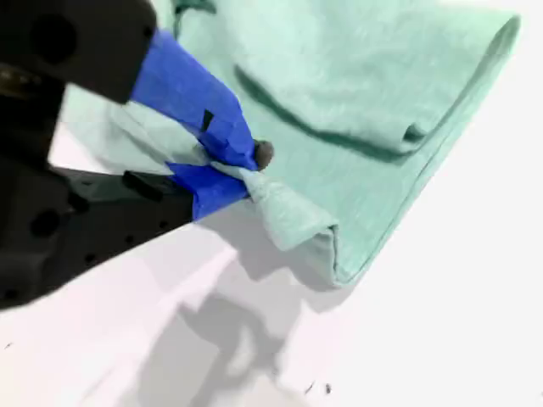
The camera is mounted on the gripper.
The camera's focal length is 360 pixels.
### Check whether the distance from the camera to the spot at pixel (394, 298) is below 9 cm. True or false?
false

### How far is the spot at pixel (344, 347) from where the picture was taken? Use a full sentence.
The camera's distance to the spot at pixel (344, 347) comes out to 12.8 cm.

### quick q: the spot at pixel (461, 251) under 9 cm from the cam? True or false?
false

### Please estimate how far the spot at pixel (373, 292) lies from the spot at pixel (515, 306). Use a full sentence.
The spot at pixel (373, 292) and the spot at pixel (515, 306) sit about 4.2 cm from each other.

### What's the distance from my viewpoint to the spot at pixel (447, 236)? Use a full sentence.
From the lens, the spot at pixel (447, 236) is about 12.8 cm away.

